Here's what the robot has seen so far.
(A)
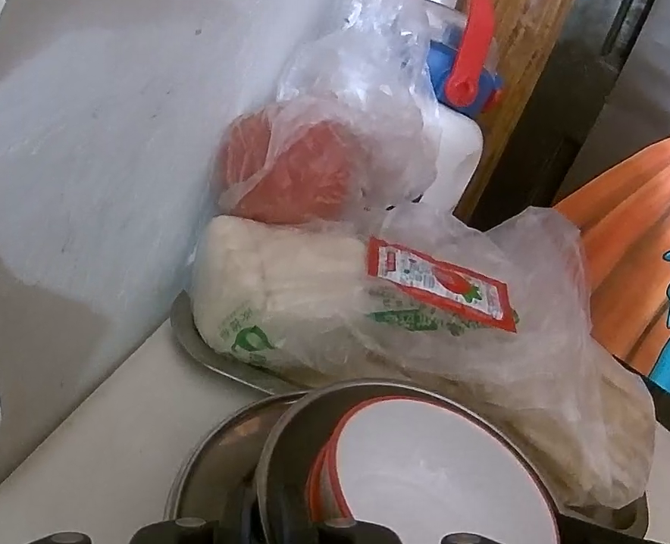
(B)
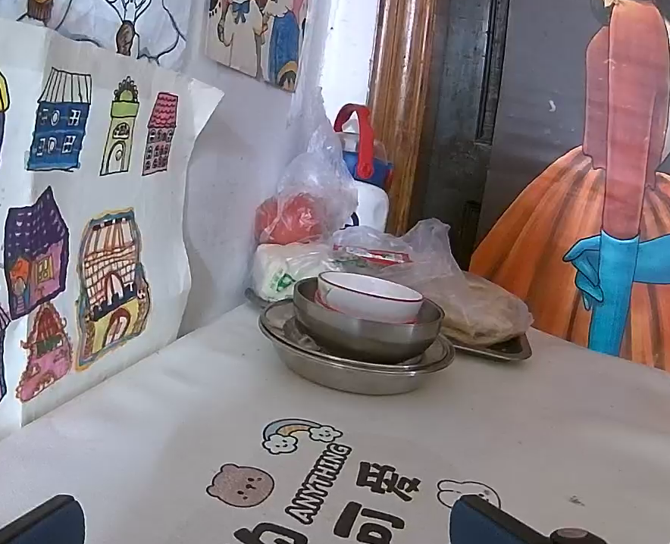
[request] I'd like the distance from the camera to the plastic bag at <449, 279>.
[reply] ~23.0 in.
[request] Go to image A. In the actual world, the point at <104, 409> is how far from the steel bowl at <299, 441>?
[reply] ~4.3 in.
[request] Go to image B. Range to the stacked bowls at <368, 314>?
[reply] ~17.3 in.
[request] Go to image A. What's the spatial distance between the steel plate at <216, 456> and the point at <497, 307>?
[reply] ~6.6 in.
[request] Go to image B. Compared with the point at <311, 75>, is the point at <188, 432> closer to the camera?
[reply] Yes.
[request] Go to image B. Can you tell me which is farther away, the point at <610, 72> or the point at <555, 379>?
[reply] The point at <610, 72>.
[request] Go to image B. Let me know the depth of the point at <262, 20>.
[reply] ~21.4 in.
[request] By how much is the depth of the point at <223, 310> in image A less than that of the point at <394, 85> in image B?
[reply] 18.9 in.
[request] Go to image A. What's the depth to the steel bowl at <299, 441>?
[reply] ~6.7 in.
